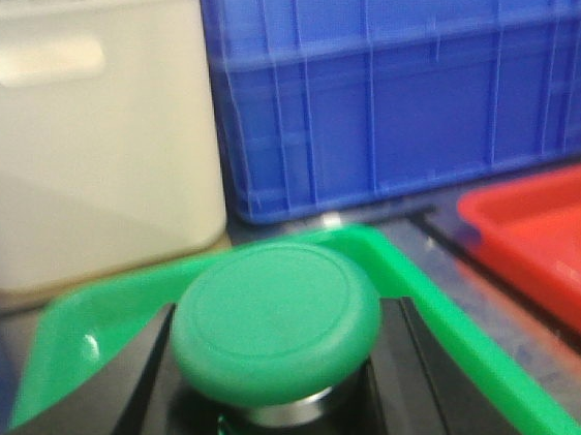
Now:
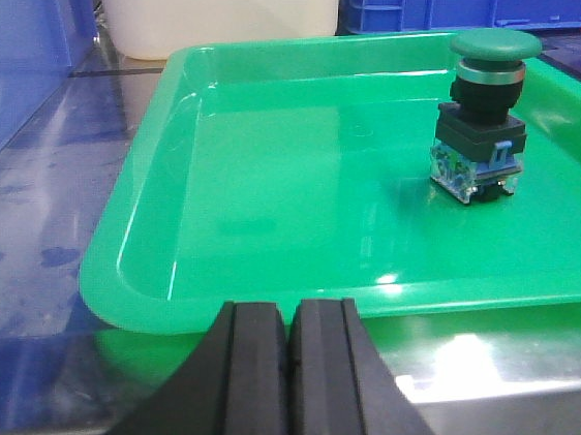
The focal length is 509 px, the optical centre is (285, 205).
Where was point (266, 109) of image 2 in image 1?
hidden
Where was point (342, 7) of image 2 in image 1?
[229, 186]
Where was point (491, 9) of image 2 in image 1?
[371, 172]
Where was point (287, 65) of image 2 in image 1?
[176, 292]
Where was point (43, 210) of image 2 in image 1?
out of view
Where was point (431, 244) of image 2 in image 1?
out of view
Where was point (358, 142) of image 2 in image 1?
hidden
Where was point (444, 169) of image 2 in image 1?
out of view
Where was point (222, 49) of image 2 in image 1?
[102, 291]
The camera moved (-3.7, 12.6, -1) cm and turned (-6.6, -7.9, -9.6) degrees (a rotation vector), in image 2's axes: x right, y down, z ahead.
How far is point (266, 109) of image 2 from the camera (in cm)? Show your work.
Match in image 1: hidden, so can't triangulate
Depth by eye ≈ 37.7 cm
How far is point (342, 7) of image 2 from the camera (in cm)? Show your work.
Match in image 1: (229, 186)
Lens distortion: small
Corrected for the turn = (229, 186) rotated by (6.6, 7.9, 9.6) degrees = (308, 124)
Disparity in y = 124 - 7 = 117 px
Pixels from centre = 124 - 205 = -81 px
Depth = (focal length × move down - pixels from centre × move ahead) / disparity = (509 × 12.6 - (-81) × (-1)) / 117 = (6413.4 - 81) / 117 = 6332.4 / 117 = 54.1 cm
